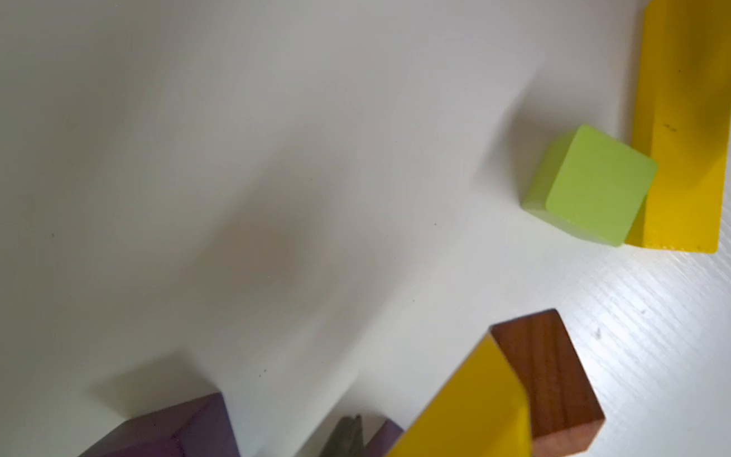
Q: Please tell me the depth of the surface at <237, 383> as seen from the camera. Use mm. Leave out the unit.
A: 166
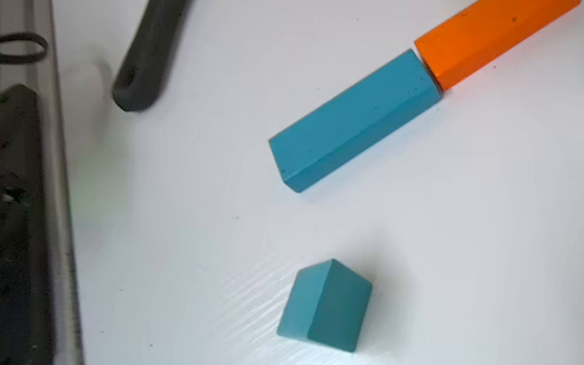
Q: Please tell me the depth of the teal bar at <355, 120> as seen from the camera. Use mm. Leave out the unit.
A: 256
